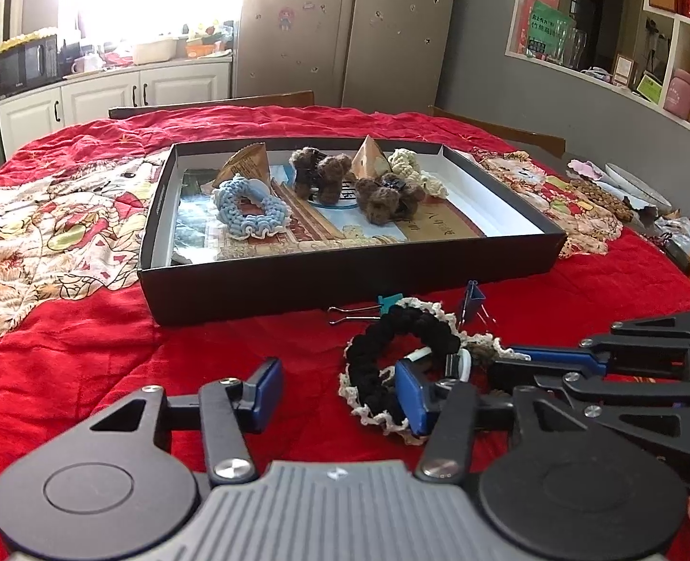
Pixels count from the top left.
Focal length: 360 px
Of the spot at pixel (504, 245) and the spot at pixel (491, 50), the one in front from the camera's view is the spot at pixel (504, 245).
From where the picture was taken, the spot at pixel (199, 140) is about 439 mm away.
Comparing how far the spot at pixel (317, 458) and the spot at pixel (148, 29) are from the camera, the nearer is the spot at pixel (317, 458).
Given the spot at pixel (87, 143) and the spot at pixel (492, 22), the farther one from the lens is the spot at pixel (492, 22).
As the crow flies, the spot at pixel (491, 50) to the spot at pixel (87, 143) is 1473 mm.
